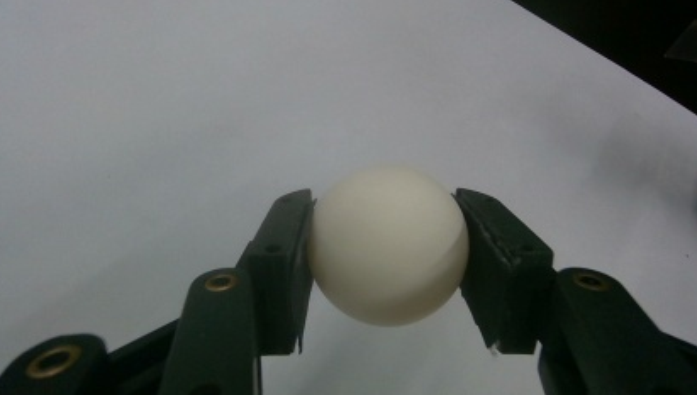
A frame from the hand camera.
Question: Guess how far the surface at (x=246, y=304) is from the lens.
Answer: about 0.066 m

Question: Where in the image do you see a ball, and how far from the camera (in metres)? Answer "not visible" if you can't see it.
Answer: (x=390, y=246), 0.068 m

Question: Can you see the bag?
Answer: nope

